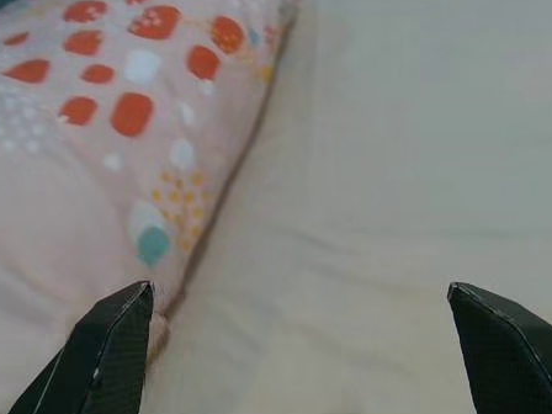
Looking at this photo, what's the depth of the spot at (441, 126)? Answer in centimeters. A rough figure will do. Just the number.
39

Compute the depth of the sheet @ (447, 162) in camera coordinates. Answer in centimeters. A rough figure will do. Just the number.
36

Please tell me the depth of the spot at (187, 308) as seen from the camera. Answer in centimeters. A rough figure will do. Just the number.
35

